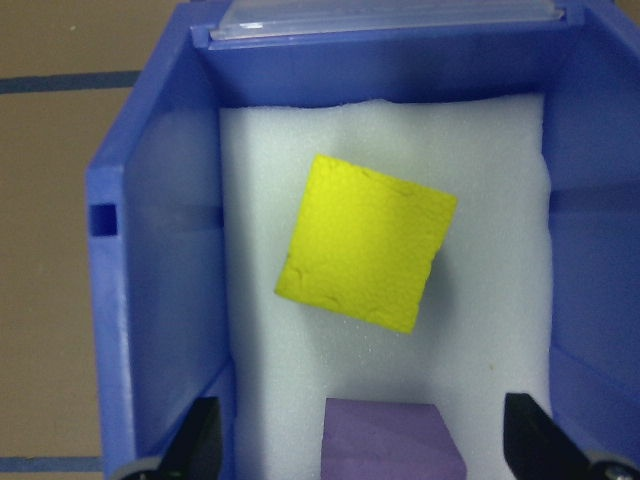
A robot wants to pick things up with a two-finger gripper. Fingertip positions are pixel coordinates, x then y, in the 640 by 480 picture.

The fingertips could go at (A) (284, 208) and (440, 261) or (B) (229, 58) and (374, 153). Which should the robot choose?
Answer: A

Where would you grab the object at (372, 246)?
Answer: [[276, 216], [444, 268]]

